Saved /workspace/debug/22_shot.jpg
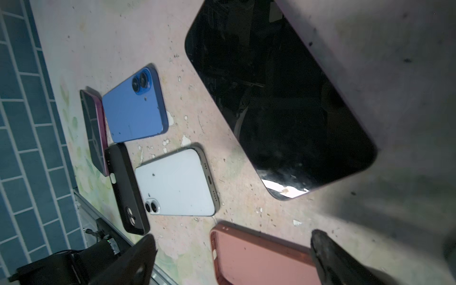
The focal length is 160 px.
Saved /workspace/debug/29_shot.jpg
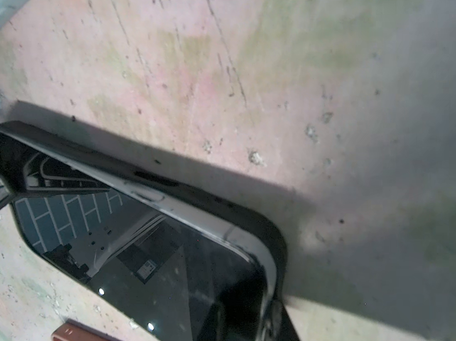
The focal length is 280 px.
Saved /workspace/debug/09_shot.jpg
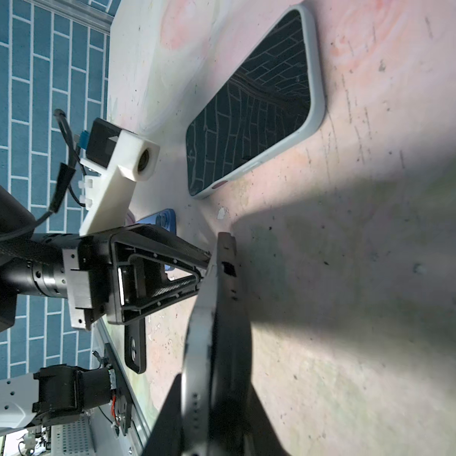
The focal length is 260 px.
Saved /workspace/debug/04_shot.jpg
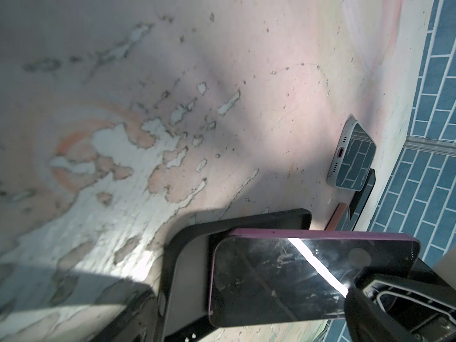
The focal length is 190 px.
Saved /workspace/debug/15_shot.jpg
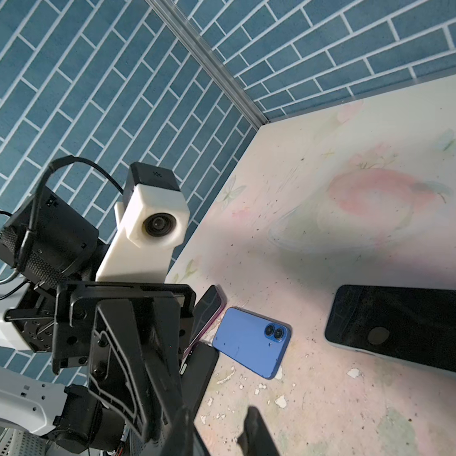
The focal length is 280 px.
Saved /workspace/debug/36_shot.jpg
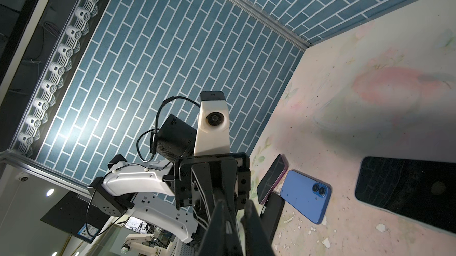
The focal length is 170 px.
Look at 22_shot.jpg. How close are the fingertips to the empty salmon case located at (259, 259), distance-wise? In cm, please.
About 7.5 centimetres straight-line.
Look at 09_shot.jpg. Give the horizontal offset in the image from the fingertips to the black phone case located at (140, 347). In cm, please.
9.8 centimetres to the left, roughly.
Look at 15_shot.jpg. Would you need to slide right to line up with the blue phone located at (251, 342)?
yes
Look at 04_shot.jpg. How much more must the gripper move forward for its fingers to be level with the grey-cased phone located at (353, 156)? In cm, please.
About 16.4 centimetres along the axis.
